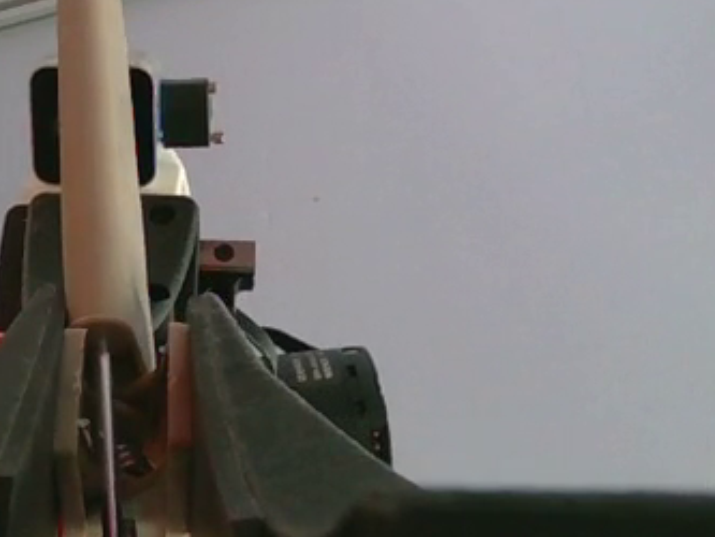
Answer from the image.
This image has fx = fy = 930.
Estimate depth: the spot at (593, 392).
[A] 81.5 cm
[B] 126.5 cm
A
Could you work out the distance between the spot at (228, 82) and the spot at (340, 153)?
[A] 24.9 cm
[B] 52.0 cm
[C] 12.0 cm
C
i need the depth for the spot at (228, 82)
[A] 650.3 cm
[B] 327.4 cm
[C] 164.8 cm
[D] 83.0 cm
D
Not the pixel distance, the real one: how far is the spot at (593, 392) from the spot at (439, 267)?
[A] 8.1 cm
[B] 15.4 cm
B
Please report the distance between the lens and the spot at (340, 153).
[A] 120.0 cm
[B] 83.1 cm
B
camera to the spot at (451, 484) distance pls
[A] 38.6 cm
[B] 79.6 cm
B
